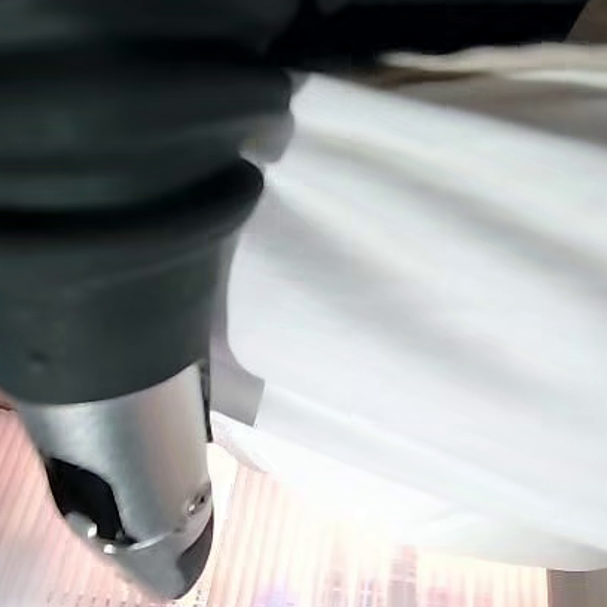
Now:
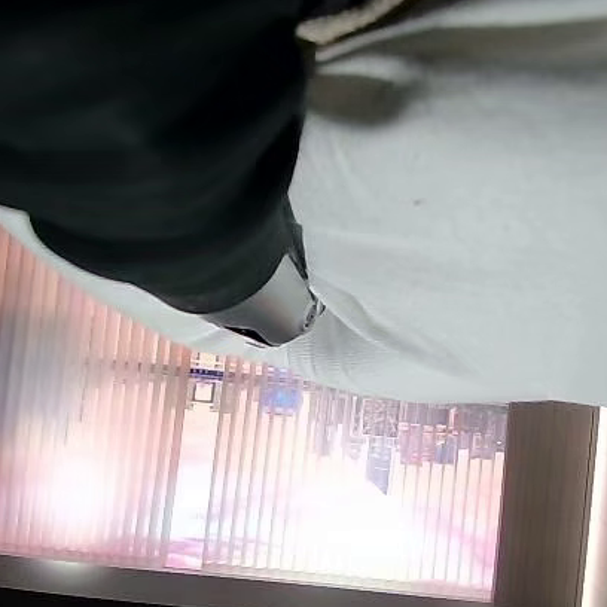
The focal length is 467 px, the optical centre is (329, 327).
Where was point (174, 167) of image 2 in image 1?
moved
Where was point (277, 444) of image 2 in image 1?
out of view
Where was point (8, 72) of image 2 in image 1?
on the gripper
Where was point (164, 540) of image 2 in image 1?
out of view
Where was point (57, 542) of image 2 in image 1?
out of view
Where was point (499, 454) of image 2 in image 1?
out of view
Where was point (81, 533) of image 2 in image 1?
out of view
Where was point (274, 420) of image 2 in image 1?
out of view
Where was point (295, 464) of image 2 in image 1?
out of view
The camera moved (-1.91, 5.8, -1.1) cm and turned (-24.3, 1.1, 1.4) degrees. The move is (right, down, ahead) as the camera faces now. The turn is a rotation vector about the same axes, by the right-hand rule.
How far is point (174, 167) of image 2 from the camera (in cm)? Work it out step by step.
In image 1: it moved, so can't triangulate
Estimated depth: about 10.8 cm
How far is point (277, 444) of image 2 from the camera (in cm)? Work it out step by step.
In image 1: out of view, so can't triangulate
Estimated depth: about 164.0 cm
